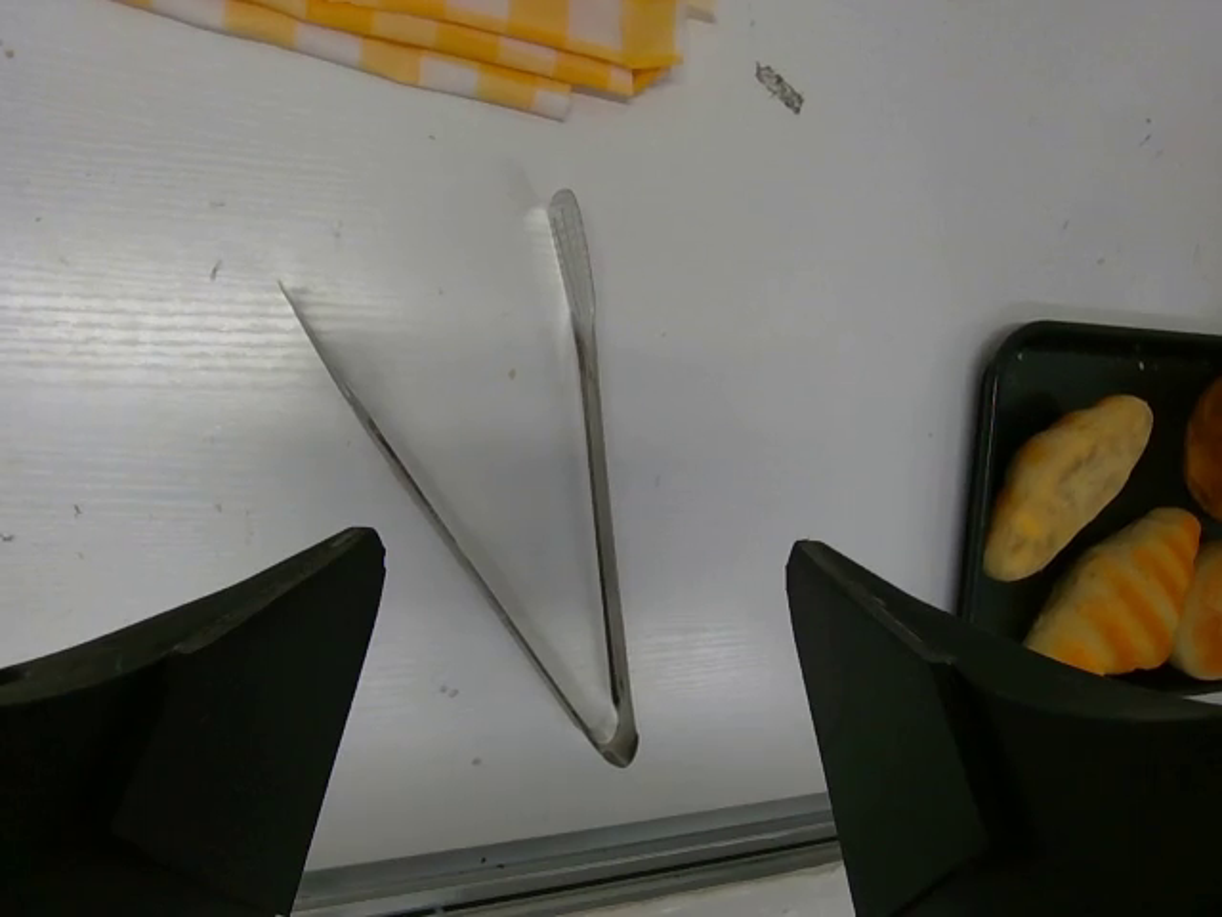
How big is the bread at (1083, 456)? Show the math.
Real size ~ 12.7 cm
Opposite edges: (984, 556), (1140, 400)
Size in the image = sqrt((1140 - 984)**2 + (556 - 400)**2) = 221 px
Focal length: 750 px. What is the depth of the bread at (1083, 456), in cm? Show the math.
Distance from the camera = focal length * real size / size in the image = 750 * 12.7 / 221 = 43.1 cm
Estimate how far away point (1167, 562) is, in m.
0.46
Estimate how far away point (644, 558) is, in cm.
38.1
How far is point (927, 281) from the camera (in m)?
0.41
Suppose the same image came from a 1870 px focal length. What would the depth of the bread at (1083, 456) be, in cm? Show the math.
Distance from the camera = focal length * real size / size in the image = 1870 * 12.7 / 221 = 107.5 cm
